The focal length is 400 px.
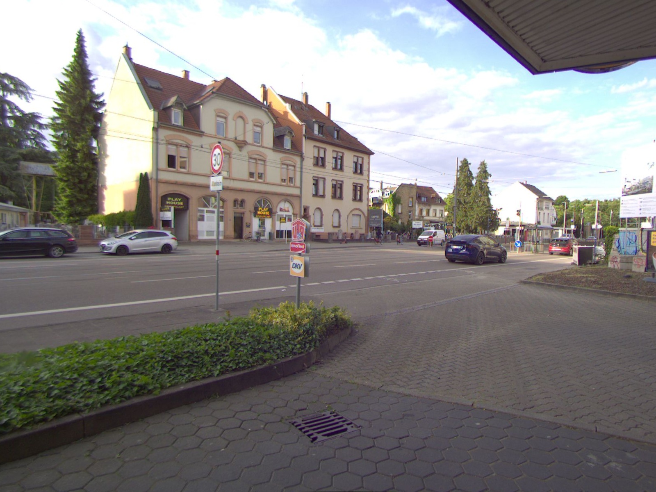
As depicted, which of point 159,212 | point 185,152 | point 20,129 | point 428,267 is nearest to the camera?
point 428,267

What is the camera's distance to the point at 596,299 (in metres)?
9.22

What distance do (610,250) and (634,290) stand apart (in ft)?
45.7

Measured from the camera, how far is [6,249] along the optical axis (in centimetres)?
2061

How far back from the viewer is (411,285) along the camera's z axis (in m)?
12.4

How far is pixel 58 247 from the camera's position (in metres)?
22.2

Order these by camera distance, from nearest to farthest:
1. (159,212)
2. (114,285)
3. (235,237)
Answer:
(114,285) → (159,212) → (235,237)

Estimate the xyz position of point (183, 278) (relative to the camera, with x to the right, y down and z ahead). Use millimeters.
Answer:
(-4561, 990, 13095)

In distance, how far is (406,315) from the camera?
820 centimetres

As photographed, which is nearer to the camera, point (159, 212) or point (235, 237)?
point (159, 212)

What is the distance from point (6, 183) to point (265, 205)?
1791 inches

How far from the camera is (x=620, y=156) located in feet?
60.1

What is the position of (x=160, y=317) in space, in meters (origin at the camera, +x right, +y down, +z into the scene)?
(-3.05, 1.25, 7.58)

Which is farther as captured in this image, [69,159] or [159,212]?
[69,159]

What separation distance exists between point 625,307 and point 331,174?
41.9m

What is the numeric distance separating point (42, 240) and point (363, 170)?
3792cm

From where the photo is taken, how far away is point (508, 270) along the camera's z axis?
1743 centimetres

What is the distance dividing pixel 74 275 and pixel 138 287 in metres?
3.43

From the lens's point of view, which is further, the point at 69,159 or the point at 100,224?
the point at 69,159

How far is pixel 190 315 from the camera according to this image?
306 inches

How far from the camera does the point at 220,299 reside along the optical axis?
10.0 meters

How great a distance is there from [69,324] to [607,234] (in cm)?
2447

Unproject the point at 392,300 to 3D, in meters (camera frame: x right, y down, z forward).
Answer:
(1.61, 1.30, 10.01)
